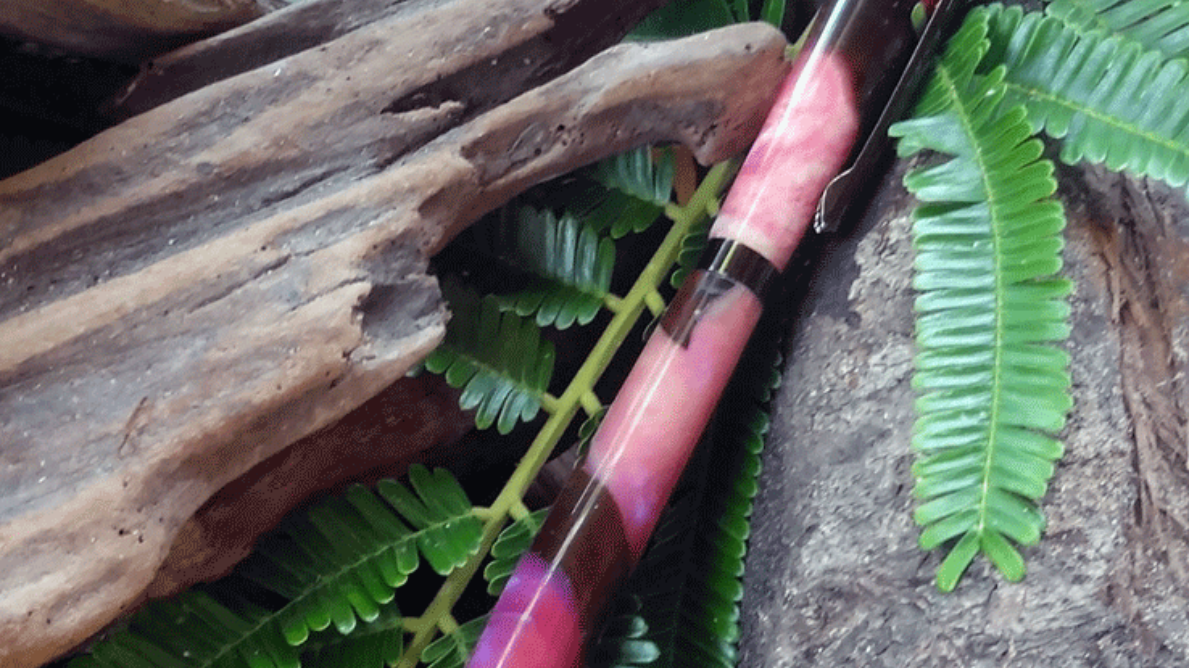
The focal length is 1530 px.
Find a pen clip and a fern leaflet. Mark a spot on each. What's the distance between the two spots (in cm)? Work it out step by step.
Pen clip: at (919, 55), depth: about 16.9 cm
Fern leaflet: at (983, 324), depth: about 15.1 cm
Difference in the image plane: about 3.1 cm
Depth difference = 16.9 - 15.1 = 1.8 cm
Total distance = sqrt(difference in the image plane^2 + depth difference^2) = sqrt(3.1^2 + 1.8^2) = 3.6 cm
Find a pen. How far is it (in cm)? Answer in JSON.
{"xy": [698, 348], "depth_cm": 16.0}
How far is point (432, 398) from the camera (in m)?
0.171
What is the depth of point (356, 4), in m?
0.165
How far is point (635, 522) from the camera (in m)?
0.158
